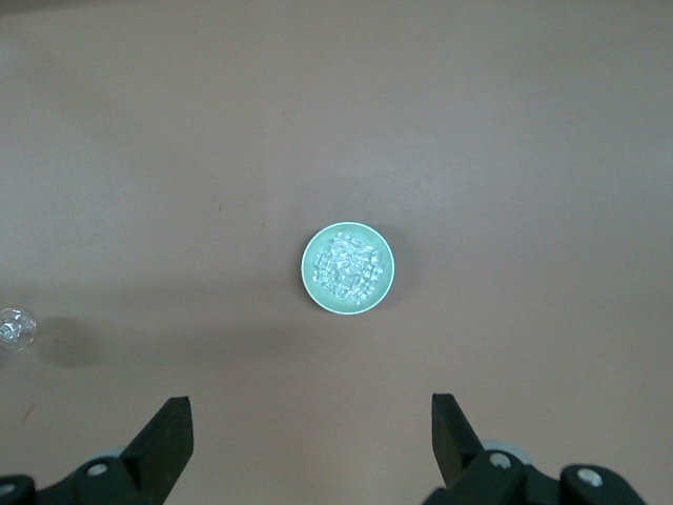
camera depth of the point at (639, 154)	63.3 cm
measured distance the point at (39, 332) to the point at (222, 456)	35.5 cm
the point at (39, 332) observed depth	64.7 cm
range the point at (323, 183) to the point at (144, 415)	47.4 cm
